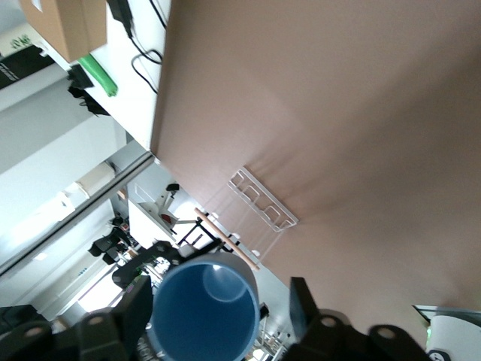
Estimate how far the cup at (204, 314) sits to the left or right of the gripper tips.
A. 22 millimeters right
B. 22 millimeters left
B
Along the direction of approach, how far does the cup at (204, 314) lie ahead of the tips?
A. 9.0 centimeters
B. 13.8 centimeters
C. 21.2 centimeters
A
